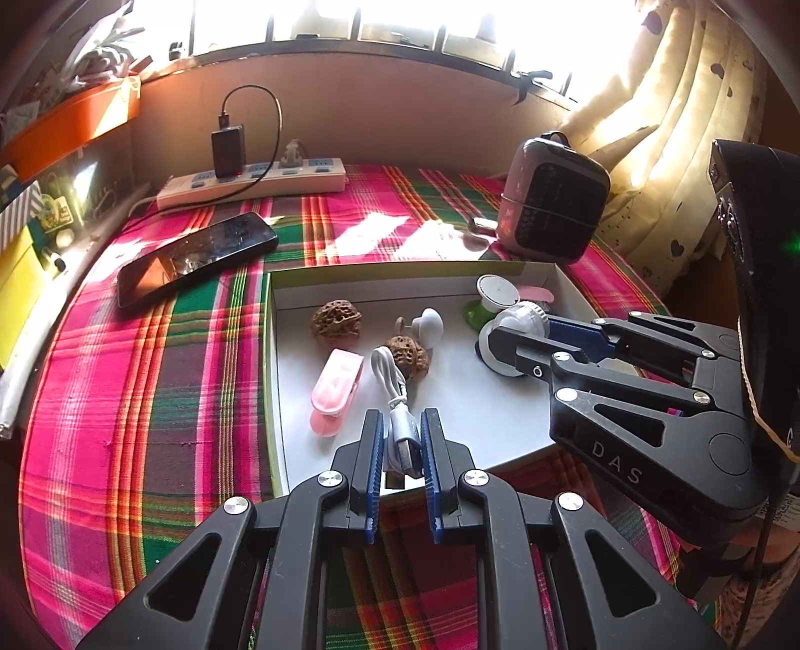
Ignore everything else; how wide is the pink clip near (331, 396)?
about 1.9 centimeters
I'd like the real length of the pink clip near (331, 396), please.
about 4.7 centimeters
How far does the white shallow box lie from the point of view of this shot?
about 18.1 centimeters
